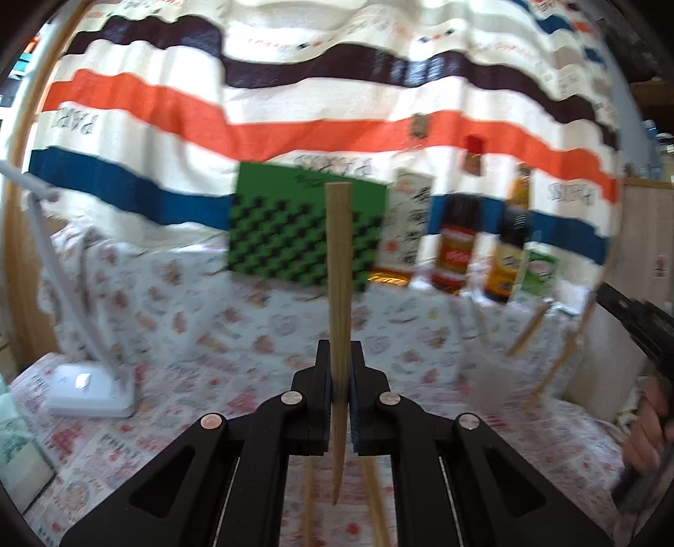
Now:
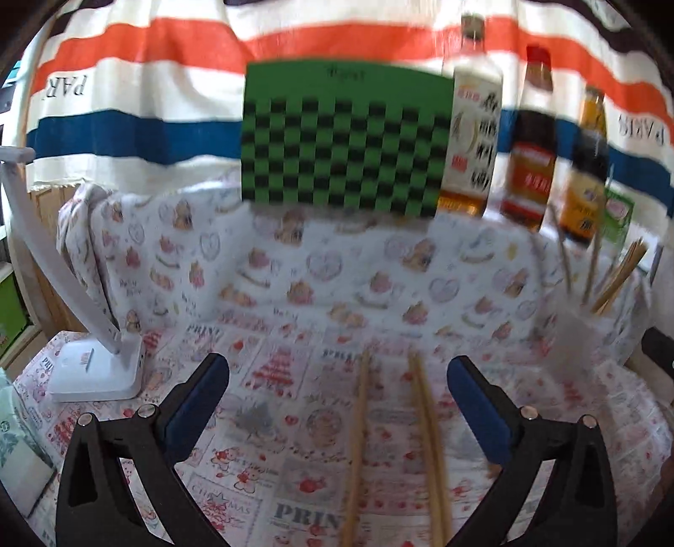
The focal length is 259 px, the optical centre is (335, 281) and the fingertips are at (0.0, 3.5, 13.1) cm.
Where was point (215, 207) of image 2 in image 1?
[202, 271]
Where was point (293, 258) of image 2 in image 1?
[260, 316]
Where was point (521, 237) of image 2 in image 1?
[441, 302]
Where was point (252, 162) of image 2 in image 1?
[235, 242]
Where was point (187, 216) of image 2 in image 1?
[177, 274]
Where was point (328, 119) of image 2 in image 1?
[294, 217]
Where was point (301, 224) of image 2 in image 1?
[268, 292]
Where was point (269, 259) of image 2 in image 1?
[241, 316]
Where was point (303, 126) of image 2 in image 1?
[276, 221]
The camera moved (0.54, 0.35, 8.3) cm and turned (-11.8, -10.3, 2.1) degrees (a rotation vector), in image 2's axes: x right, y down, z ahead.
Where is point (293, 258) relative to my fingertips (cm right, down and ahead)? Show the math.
Match in image 1: (260, 316)
Lens distortion: too large to triangulate
Depth by eye ~ 26.0 cm
Right of the camera = (x - centre x) * depth / focal length = (293 - 335) * 26.0 / 259 = -4.2 cm
Down from the camera = (y - centre y) * depth / focal length = (258 - 281) * 26.0 / 259 = -2.3 cm
Offset = (right, down, depth) - fingertips = (-4.2, -2.3, 26.0) - (0.0, 3.5, 13.1) = (-4.2, -5.8, 12.9) cm
Between the fingers? no
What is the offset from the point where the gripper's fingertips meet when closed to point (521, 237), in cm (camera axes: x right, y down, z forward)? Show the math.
Match in image 1: (441, 302)
Lens distortion: too large to triangulate
Depth by eye ~ 22.5 cm
Right of the camera ~ 20.1 cm
Down from the camera ~ -4.7 cm
Offset = (right, down, depth) - fingertips = (20.1, -4.7, 22.5) - (0.0, 3.5, 13.1) = (20.1, -8.2, 9.4) cm
Between the fingers? no
